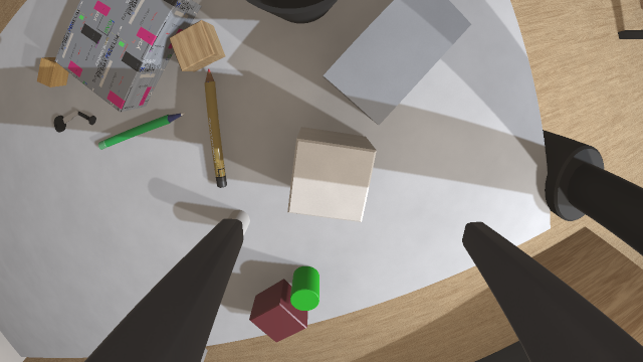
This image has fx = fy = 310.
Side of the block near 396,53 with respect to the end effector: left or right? right
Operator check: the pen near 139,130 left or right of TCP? From what I can see, left.
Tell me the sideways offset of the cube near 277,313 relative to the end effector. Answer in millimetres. It comes to 54 millimetres to the left.
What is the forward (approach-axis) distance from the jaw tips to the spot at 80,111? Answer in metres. About 0.166 metres, forward only.
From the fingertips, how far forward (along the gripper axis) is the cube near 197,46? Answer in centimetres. Something like 13.7 centimetres.
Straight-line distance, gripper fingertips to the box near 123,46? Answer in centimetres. Around 22.6 centimetres, I'd say.
